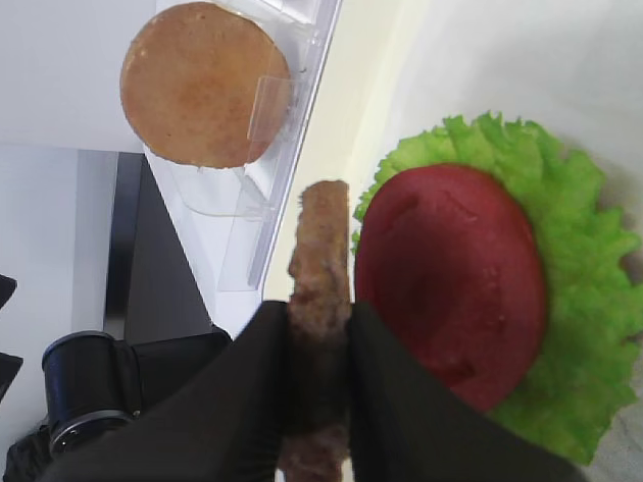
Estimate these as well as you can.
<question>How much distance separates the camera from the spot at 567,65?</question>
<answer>Maybe 0.152 m.</answer>
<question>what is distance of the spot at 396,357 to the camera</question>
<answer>Around 0.091 m.</answer>
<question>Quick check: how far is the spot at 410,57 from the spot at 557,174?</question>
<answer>It comes to 0.105 m.</answer>
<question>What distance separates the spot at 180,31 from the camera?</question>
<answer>The depth is 0.263 m.</answer>
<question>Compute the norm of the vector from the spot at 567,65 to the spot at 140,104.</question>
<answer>I get 0.215 m.</answer>
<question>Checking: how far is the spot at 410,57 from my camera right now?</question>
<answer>Roughly 0.213 m from the viewpoint.</answer>
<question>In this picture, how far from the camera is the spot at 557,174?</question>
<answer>Estimated at 0.131 m.</answer>
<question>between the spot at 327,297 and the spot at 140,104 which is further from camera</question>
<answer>It's the spot at 140,104.</answer>
